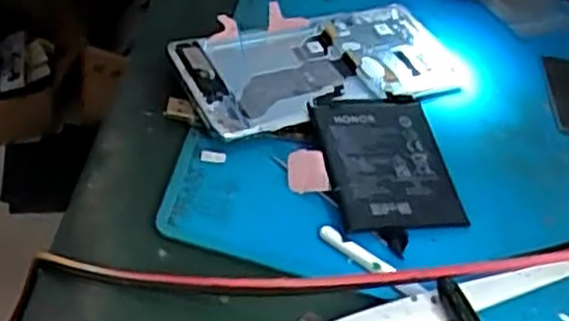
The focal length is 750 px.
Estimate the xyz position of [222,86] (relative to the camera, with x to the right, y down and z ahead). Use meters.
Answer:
(-0.032, -0.038, 0.389)

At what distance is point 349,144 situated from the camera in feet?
1.25

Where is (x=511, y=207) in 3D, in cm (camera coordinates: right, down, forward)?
(11.1, 2.3, 38.8)

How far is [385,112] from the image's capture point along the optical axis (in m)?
0.40

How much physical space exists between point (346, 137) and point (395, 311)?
9.4 centimetres

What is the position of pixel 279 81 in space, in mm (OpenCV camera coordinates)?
(-3, -43, 409)

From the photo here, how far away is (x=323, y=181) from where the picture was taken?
1.212 feet

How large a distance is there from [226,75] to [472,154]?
0.439ft

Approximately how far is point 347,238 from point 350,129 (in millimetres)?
61

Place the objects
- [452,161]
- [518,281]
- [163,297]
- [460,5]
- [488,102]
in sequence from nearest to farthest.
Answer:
[163,297], [518,281], [452,161], [488,102], [460,5]

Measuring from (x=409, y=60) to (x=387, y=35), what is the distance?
21 mm

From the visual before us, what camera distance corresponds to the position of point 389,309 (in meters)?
0.33

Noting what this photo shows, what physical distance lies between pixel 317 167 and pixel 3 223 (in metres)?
0.95

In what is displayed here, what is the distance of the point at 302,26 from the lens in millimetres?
435

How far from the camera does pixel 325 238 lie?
13.97 inches

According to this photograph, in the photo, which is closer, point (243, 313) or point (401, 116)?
point (243, 313)

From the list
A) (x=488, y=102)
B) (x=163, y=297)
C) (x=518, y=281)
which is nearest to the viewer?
(x=163, y=297)

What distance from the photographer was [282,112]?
0.39 metres

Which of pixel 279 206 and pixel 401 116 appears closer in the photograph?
pixel 279 206

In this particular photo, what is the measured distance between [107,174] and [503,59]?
9.83 inches

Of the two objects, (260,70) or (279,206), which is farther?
(260,70)

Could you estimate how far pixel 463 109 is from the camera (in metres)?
0.42

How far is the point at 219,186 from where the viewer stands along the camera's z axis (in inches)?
14.24
